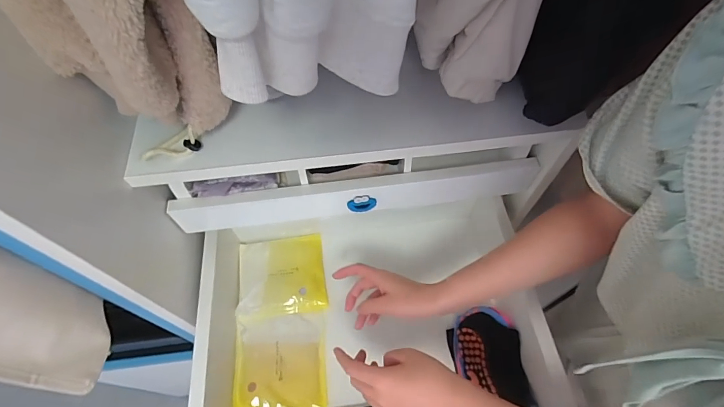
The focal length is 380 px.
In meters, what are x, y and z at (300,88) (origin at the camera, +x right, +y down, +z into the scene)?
(-0.042, -0.078, 0.259)

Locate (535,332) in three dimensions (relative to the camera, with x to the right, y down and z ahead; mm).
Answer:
(234, 174, 514)

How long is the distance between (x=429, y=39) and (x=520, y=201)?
0.310m

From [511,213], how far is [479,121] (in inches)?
9.13

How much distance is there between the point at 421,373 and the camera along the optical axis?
0.390 meters

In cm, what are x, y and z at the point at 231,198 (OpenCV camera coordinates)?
(-16.3, -0.7, 47.6)

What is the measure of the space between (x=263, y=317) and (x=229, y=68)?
46.7cm

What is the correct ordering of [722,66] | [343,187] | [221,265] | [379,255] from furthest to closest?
[221,265] > [379,255] > [343,187] > [722,66]

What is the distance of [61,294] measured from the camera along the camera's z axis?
345mm

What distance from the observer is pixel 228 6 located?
187 millimetres

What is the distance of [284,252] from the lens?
667mm

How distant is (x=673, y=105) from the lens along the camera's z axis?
209 millimetres

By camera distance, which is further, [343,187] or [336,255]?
[336,255]

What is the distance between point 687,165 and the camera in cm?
22.1

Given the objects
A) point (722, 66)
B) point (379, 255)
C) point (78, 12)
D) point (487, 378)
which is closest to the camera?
point (722, 66)

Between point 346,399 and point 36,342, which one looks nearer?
point 36,342

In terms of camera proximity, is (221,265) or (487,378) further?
(221,265)

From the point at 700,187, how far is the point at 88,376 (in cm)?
52.5

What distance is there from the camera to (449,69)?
1.178ft

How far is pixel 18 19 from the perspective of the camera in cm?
25.8

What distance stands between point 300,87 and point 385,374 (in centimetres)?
30.0

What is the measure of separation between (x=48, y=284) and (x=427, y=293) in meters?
0.377

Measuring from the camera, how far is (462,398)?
366mm
